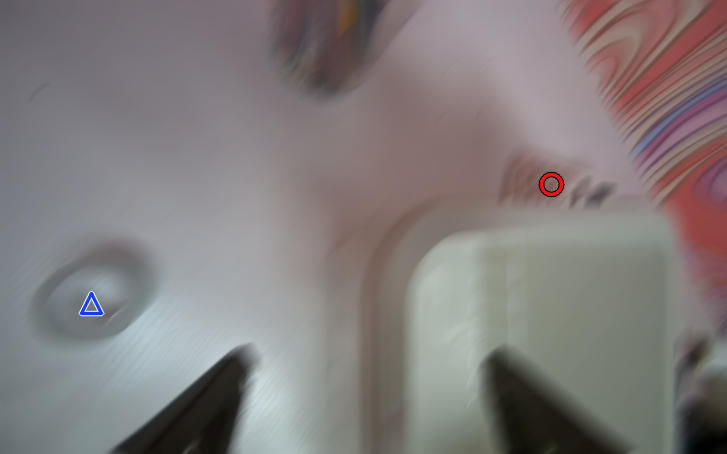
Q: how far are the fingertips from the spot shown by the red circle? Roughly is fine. Distance from the fingertips to the spot shown by the red circle: 0.33 meters.
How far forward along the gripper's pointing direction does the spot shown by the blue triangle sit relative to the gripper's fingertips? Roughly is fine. Ignoring sideways offset, the spot shown by the blue triangle is ahead of the fingertips along the approach axis by 0.06 meters.
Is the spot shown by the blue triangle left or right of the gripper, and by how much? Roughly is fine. The lateral offset of the spot shown by the blue triangle from the gripper fingertips is 0.17 meters left.
